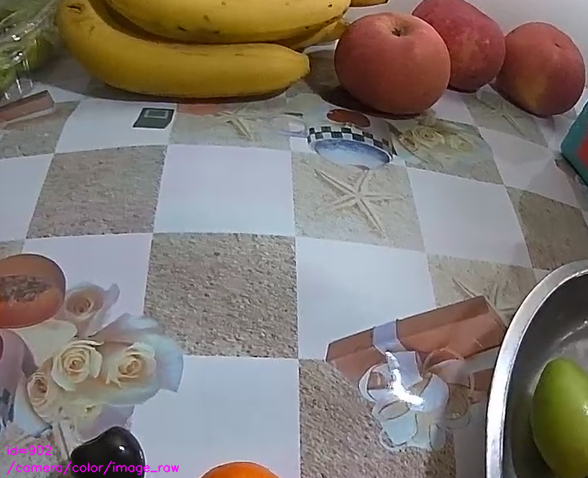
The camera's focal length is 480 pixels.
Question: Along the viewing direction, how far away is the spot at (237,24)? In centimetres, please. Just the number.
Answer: 26.8

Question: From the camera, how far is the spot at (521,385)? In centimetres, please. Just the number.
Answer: 19.3

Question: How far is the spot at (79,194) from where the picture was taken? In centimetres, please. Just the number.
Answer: 23.4

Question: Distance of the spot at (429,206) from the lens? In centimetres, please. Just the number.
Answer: 25.9

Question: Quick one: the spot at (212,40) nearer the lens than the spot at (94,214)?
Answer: No.

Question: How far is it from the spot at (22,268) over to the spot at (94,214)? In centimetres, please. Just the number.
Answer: 4.5

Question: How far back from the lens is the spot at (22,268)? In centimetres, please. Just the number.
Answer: 20.5

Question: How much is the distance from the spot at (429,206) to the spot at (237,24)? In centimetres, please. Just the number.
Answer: 15.3

